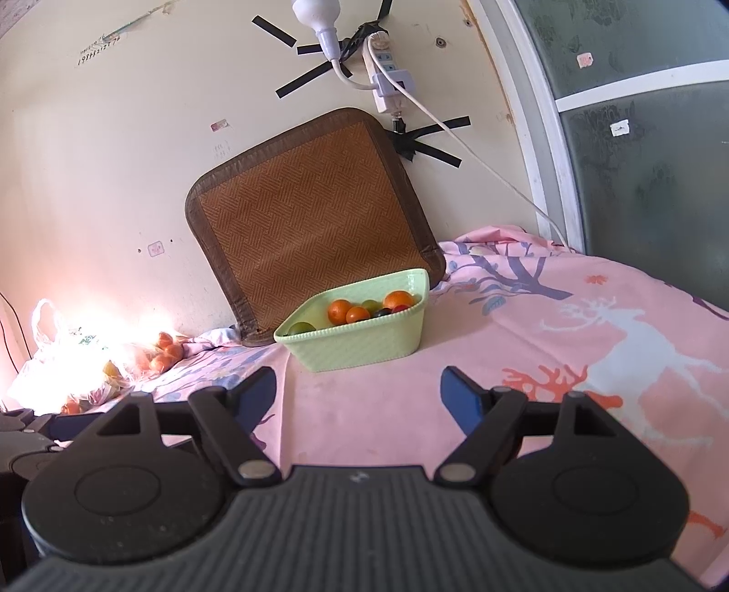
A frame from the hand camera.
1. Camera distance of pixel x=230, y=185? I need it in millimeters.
541 mm.
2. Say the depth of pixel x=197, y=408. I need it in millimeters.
77 mm.
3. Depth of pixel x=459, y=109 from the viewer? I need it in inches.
22.1 in.
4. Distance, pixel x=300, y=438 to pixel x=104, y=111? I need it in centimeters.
70.6 cm.
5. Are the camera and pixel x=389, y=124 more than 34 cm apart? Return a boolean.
True
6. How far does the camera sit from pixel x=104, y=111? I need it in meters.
0.474 m.
